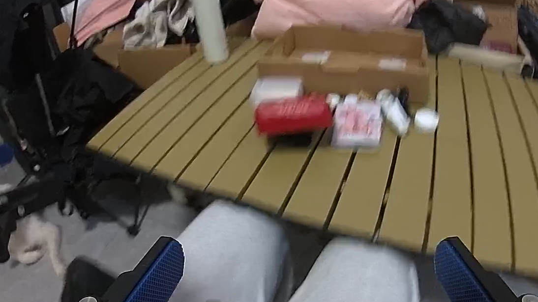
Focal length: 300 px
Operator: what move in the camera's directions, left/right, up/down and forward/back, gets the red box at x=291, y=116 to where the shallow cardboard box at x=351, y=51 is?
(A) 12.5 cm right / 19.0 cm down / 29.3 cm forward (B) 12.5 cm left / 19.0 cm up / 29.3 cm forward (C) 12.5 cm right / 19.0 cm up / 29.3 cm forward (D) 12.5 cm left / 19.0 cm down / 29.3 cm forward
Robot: C
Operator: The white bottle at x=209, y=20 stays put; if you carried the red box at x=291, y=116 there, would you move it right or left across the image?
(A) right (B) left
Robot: B
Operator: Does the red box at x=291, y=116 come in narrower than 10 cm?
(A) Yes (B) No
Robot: A
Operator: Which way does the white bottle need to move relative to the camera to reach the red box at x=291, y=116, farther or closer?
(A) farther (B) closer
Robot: B
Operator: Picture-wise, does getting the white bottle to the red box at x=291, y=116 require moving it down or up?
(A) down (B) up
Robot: A
